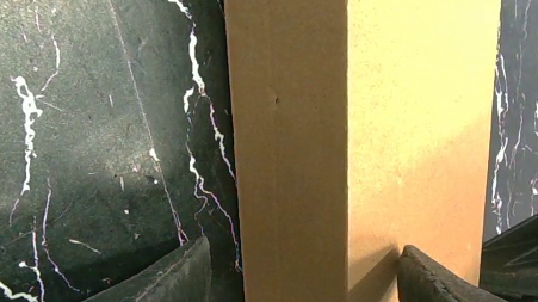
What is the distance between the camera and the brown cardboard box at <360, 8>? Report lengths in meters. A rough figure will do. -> 0.11 m
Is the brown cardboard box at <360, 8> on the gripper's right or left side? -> right
